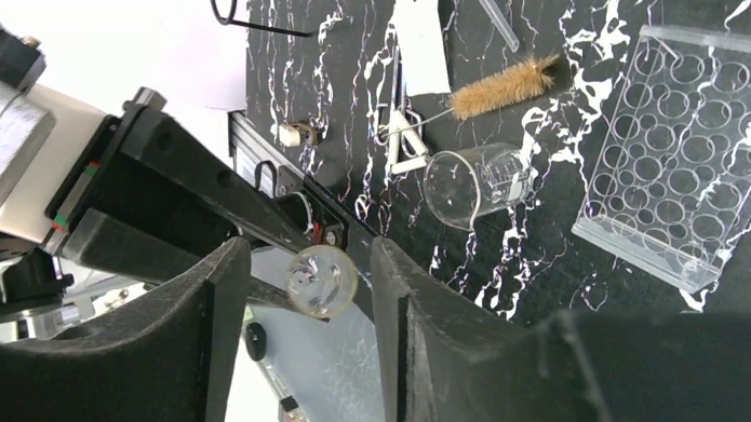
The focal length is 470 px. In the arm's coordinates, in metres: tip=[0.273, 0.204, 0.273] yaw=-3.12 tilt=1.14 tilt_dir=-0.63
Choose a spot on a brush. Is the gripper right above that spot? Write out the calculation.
Brush: at (521, 83)
Where the gripper would land: (688, 155)
Offset right in the picture ≈ -0.107 m
Offset up in the picture ≈ 0.036 m
Picture right, in the arm's axes = (cos(yaw), sin(yaw)) = (cos(-3.12), sin(-3.12)) = (-1.000, -0.022)
Picture up, in the arm's axes = (-sin(yaw), cos(yaw)) = (0.022, -1.000)
Move = offset right × picture right + offset up × picture up = -0.107 × (-1.000, -0.022) + 0.036 × (0.022, -1.000) = (0.108, -0.034) m
Goal = tip + move = (0.273, 0.204) + (0.108, -0.034) = (0.381, 0.170) m
Distance to move = √(0.108² + (-0.034)²) = 0.113 m
Lined up (within 0.02 m)? 0.113 ≥ 0.02, so no
